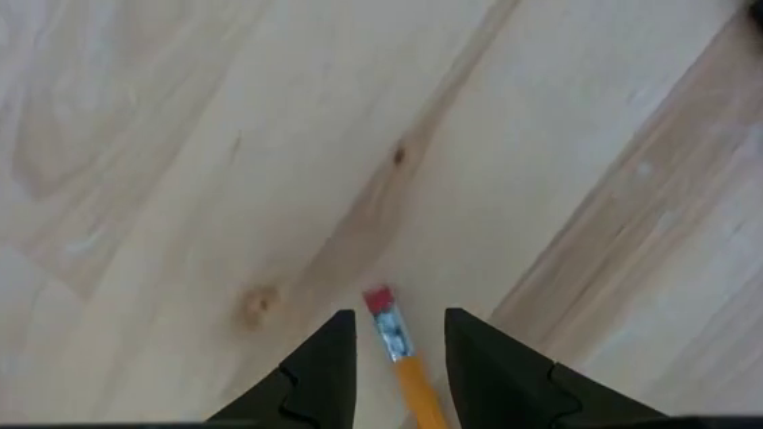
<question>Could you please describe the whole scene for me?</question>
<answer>An orange-yellow pencil with a silvery band and a red eraser end lies on a pale surface, between two black gripper fingers at the bottom of the view. Most of the surface is clear, though a small part of something dark shows at the top right corner.</answer>
<question>In the image from the wrist camera, what shift lines the gripper up on the pencil at column 409, row 385?</question>
<answer>0.5 centimeters to the right, 2.4 centimeters down.</answer>
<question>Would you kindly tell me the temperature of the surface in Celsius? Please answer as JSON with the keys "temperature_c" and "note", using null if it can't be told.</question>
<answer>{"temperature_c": null, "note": "The temperature of the surface can't be told from a photo."}</answer>
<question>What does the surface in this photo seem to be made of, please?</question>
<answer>Light-coloured wood</answer>
<question>How far ahead of the fingertips is the pencil at column 409, row 385, measured along the gripper's pointing direction?</question>
<answer>0.8 centimeters.</answer>
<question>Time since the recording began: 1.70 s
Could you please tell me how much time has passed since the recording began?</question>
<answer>1.70 s have passed since the recording began.</answer>
